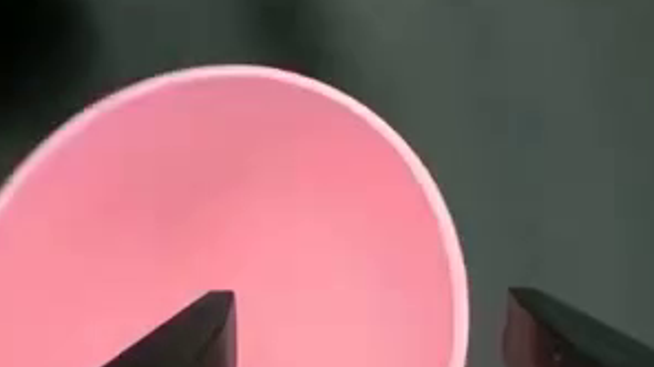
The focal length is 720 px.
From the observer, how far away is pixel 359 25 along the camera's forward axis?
37.3 cm

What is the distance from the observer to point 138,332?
25.4cm

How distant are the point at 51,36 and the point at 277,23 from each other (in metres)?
0.126

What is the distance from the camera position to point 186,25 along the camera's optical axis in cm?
38.4

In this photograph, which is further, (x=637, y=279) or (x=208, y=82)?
(x=637, y=279)

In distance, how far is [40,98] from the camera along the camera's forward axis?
375 millimetres

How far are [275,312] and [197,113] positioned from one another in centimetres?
7.9

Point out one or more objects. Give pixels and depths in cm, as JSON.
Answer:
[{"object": "pink bowl", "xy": [257, 215], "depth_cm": 25.2}]

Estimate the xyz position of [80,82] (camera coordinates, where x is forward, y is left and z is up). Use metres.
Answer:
(0.376, 0.131, 0.053)

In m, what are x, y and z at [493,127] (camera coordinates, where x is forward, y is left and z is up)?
(0.341, -0.078, 0.026)

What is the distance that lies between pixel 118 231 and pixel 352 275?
8.1 cm

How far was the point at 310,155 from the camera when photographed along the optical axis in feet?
0.765

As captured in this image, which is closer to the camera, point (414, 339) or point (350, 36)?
point (414, 339)

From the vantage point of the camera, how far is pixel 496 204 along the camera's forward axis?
326 millimetres

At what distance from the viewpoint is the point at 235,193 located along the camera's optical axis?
24.9cm

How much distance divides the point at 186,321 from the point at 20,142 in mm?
310

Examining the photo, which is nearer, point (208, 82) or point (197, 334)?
point (197, 334)

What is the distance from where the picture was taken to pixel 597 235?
0.315m
